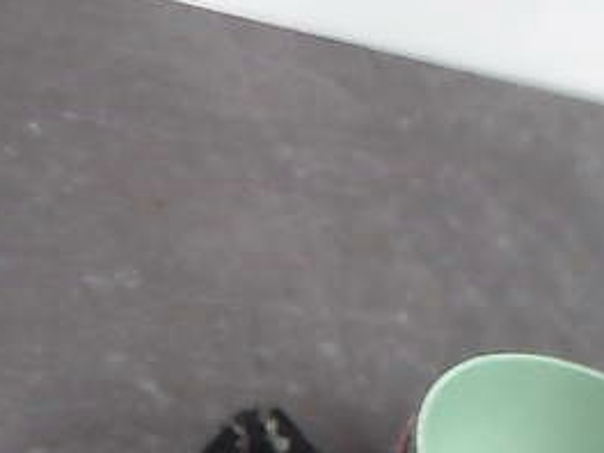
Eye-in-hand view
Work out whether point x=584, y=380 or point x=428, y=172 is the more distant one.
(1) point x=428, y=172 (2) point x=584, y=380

1

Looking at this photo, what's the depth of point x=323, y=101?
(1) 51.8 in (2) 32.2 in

2

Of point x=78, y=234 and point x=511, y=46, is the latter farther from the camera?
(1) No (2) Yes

2

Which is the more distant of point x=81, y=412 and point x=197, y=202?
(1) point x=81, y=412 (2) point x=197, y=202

2

